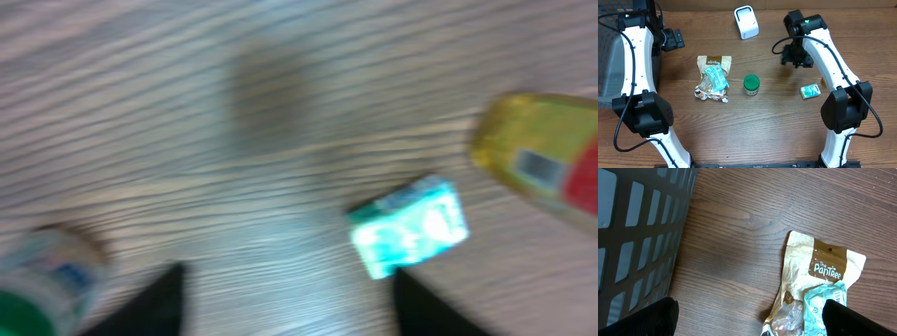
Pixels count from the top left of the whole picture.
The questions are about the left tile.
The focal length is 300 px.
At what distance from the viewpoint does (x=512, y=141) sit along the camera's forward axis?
18.7 centimetres

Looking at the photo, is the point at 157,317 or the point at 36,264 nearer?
the point at 157,317

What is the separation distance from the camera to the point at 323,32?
186mm

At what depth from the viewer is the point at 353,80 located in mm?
198

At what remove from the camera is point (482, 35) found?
19.6 centimetres

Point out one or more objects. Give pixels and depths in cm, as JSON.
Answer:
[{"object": "yellow bottle", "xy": [547, 168], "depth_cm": 16.4}, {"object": "small teal packet", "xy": [410, 224], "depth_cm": 20.5}]

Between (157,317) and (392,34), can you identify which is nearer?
(157,317)

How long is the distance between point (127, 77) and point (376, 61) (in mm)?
157

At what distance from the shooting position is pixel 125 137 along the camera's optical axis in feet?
0.651

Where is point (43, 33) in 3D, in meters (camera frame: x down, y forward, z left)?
(-0.077, 0.173, 0.146)

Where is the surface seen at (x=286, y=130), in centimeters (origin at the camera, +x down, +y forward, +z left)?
(-2.4, 20.7, 0.7)

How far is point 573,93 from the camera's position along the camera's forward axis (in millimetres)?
216

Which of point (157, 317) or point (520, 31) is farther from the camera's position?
point (520, 31)

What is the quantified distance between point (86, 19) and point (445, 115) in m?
0.235

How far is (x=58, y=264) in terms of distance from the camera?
7.40 inches

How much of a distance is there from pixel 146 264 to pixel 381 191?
19.0cm

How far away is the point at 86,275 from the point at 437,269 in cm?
27.1

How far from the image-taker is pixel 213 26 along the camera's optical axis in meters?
0.180
